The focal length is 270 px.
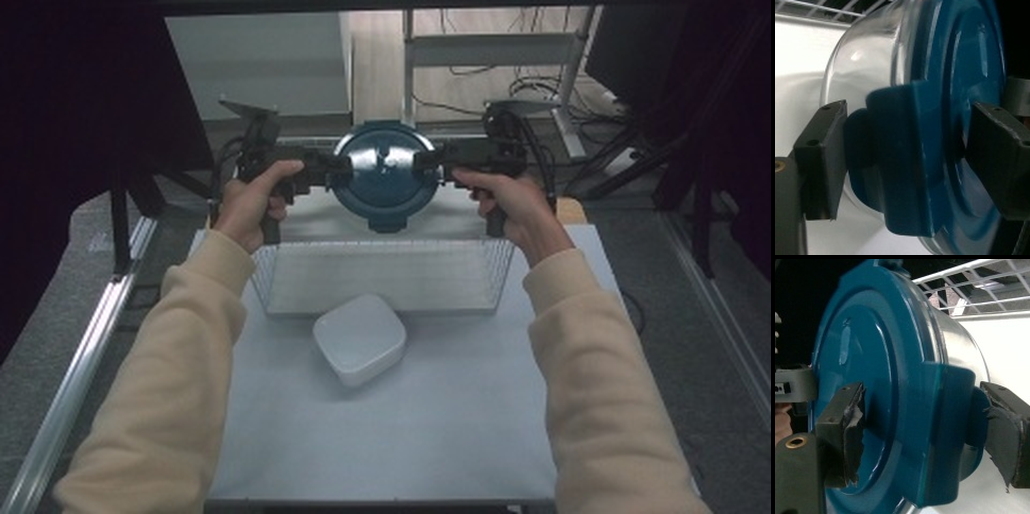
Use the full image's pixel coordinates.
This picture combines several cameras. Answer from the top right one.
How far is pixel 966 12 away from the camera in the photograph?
13.2 cm

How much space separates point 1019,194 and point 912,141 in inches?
1.47

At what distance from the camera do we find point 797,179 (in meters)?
0.071

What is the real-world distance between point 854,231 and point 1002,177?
0.350 meters

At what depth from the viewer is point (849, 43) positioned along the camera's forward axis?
165 mm

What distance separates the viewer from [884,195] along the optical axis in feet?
0.326

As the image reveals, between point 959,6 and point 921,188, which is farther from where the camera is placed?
point 959,6

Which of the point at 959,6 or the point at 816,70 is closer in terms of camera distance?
the point at 959,6

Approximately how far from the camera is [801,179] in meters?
0.078

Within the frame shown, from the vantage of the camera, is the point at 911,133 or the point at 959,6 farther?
the point at 959,6

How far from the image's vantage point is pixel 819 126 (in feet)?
0.296

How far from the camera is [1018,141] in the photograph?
0.080 metres

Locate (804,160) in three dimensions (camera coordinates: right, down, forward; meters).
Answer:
(-0.029, 0.010, 0.078)

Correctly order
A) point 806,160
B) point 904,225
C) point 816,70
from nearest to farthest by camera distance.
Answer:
1. point 806,160
2. point 904,225
3. point 816,70

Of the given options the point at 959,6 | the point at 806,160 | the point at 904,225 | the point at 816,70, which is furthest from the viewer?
the point at 816,70

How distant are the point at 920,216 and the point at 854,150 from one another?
0.035 m

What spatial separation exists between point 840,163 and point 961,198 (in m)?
0.063

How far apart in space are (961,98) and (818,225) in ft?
0.991

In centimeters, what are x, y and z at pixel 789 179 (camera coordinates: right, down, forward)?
(-3.0, 1.4, 6.9)

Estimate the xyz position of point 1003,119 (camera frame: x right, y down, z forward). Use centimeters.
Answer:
(3.5, -0.3, 9.3)

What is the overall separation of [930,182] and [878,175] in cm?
2.0

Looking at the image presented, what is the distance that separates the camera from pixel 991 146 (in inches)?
3.73

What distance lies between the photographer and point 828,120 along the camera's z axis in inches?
3.69
